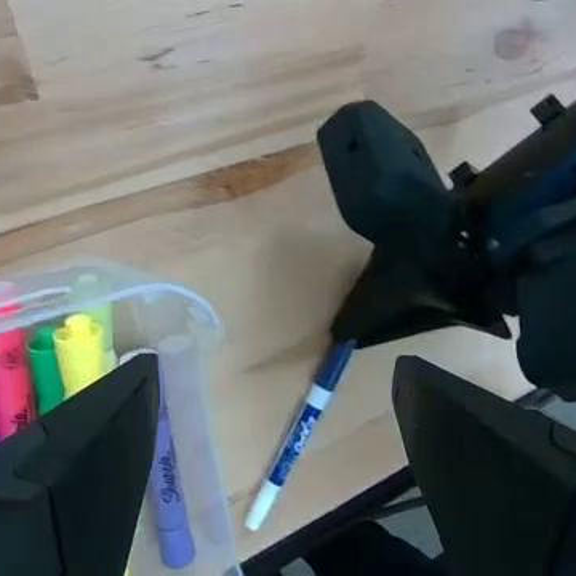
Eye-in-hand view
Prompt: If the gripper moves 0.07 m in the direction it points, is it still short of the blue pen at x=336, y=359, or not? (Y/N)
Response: Y

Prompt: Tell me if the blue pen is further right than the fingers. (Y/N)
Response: Y

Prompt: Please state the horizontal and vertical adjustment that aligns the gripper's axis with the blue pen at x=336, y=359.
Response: right: 0.044 m; down: 0.079 m

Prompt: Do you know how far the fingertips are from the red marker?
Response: 0.131 m

